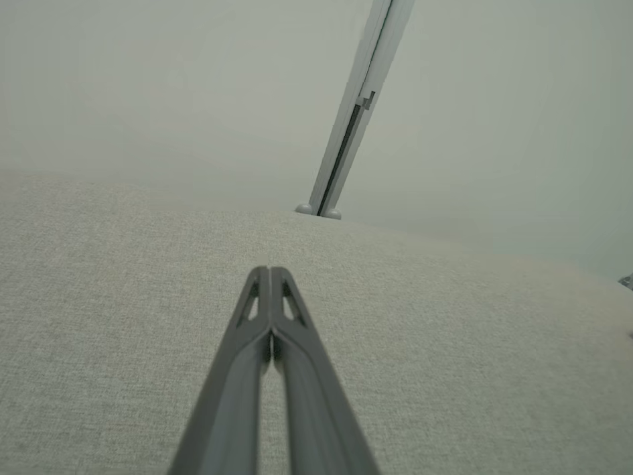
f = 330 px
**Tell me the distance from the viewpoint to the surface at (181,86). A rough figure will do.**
61 cm.

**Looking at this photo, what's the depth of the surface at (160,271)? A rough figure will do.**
25 cm.

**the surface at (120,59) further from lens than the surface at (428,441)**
Yes.

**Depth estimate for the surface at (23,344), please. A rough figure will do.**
17 cm.

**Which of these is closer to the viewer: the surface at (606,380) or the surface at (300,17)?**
The surface at (606,380).

